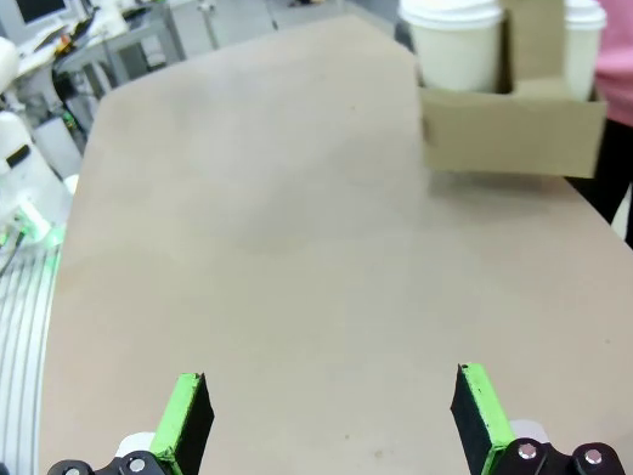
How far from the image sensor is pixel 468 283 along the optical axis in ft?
1.224

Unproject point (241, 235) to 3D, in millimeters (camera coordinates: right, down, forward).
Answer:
(-80, -3, 469)

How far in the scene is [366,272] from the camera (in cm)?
40.2

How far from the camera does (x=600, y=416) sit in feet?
0.861

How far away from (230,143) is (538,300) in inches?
17.74

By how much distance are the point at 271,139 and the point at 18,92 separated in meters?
2.107

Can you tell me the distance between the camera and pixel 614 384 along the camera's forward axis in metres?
0.276

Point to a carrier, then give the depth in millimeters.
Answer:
[513, 133], 371 millimeters

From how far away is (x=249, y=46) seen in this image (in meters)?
0.897

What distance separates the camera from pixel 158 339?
0.389 meters

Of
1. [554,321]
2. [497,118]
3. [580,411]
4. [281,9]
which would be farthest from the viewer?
[281,9]

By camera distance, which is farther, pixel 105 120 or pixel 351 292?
pixel 105 120

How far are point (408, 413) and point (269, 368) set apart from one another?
0.390 ft

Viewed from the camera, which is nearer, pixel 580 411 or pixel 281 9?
pixel 580 411

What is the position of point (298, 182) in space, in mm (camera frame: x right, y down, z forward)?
(-21, -64, 515)

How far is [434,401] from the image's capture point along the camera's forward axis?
0.996 ft

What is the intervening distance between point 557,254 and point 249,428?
314mm

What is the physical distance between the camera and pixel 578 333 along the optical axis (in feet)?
1.034
